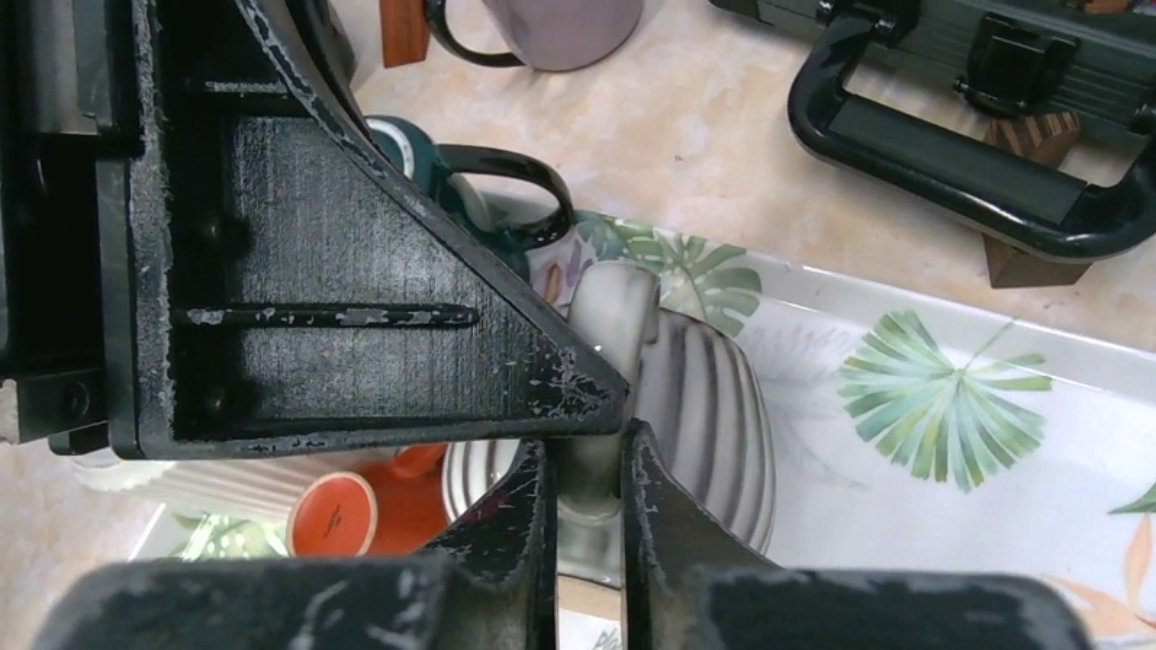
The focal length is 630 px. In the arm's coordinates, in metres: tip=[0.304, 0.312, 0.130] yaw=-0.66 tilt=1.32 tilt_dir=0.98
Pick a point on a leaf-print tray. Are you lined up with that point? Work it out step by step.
Leaf-print tray: at (1005, 446)
Where the gripper would land if it went straight down: (598, 439)
Error right in the picture ≈ 0.121 m
Error up in the picture ≈ 0.020 m
Picture right, in the arm's axes = (cos(yaw), sin(yaw)) = (cos(-0.66), sin(-0.66)) = (0.790, -0.613)
Picture up, in the arm's axes = (-sin(yaw), cos(yaw)) = (0.613, 0.790)
Move = error right × picture right + error up × picture up = 0.121 × (0.790, -0.613) + 0.020 × (0.613, 0.790) = (0.108, -0.058) m
New position = tip + move = (0.304, 0.312) + (0.108, -0.058) = (0.412, 0.254) m
Length of the move = √(0.108² + (-0.058)²) = 0.123 m
Lined up (within 0.02 m)? 0.123 ≥ 0.02, so no
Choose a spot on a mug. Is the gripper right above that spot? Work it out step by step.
Mug: at (432, 166)
Where the gripper would land if it went straight down: (598, 439)
Error right in the picture ≈ -0.072 m
Error up in the picture ≈ 0.117 m
Picture right, in the arm's axes = (cos(yaw), sin(yaw)) = (cos(-0.66), sin(-0.66)) = (0.790, -0.613)
Picture up, in the arm's axes = (-sin(yaw), cos(yaw)) = (0.613, 0.790)
Move = error right × picture right + error up × picture up = -0.072 × (0.790, -0.613) + 0.117 × (0.613, 0.790) = (0.015, 0.137) m
New position = tip + move = (0.304, 0.312) + (0.015, 0.137) = (0.319, 0.449) m
Length of the move = √(0.015² + 0.137²) = 0.138 m
Lined up (within 0.02 m)? 0.138 ≥ 0.02, so no
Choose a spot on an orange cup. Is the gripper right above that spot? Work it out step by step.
Orange cup: at (369, 511)
Where the gripper would land if it went straight down: (598, 439)
Error right in the picture ≈ -0.098 m
Error up in the picture ≈ -0.003 m
Picture right, in the arm's axes = (cos(yaw), sin(yaw)) = (cos(-0.66), sin(-0.66)) = (0.790, -0.613)
Picture up, in the arm's axes = (-sin(yaw), cos(yaw)) = (0.613, 0.790)
Move = error right × picture right + error up × picture up = -0.098 × (0.790, -0.613) + (-0.003) × (0.613, 0.790) = (-0.079, 0.058) m
New position = tip + move = (0.304, 0.312) + (-0.079, 0.058) = (0.225, 0.370) m
Length of the move = √((-0.079)² + 0.058²) = 0.098 m
Lined up (within 0.02 m)? 0.098 ≥ 0.02, so no
